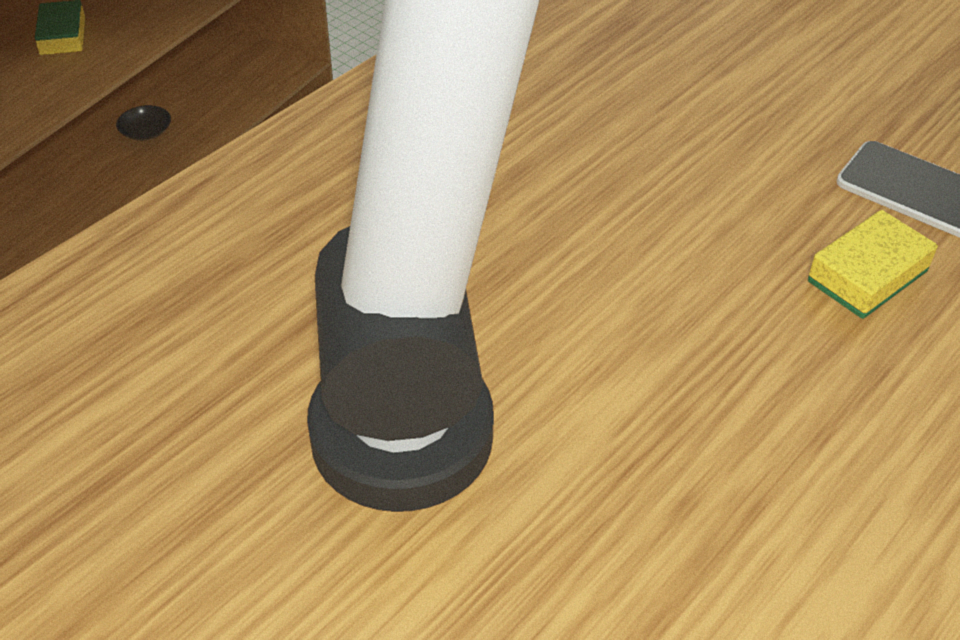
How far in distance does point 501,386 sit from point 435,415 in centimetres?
14.2

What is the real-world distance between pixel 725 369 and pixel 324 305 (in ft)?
1.064

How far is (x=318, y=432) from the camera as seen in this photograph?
0.799 meters

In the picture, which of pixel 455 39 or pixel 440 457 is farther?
pixel 440 457

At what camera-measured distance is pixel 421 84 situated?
1.915 feet

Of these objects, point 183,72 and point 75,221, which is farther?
point 183,72

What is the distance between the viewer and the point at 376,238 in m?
0.661

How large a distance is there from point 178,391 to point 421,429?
22.1cm

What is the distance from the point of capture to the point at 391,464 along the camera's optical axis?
0.782 meters

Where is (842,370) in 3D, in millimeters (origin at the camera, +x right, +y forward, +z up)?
(274, 889, -38)

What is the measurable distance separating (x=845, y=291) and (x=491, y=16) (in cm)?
47.9

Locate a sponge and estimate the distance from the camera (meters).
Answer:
(871, 263), 0.925 meters

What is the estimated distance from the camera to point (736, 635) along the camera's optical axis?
2.418 feet

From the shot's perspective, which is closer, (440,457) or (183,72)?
(440,457)

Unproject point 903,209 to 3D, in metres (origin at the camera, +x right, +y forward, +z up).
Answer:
(0.362, 1.007, 0.094)

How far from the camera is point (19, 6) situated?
171.0 cm

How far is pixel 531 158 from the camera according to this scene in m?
1.058

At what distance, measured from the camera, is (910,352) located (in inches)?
35.50
